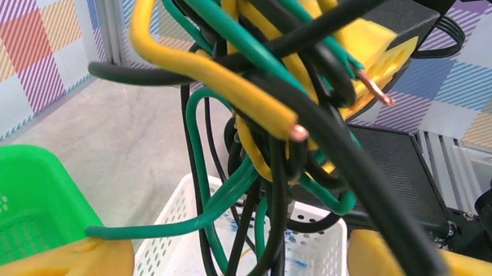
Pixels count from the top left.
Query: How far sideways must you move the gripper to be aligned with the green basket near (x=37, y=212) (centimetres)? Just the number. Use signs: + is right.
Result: -27.4
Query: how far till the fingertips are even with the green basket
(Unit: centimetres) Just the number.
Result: 27.0
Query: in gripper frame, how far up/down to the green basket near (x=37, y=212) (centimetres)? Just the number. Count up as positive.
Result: -22.0
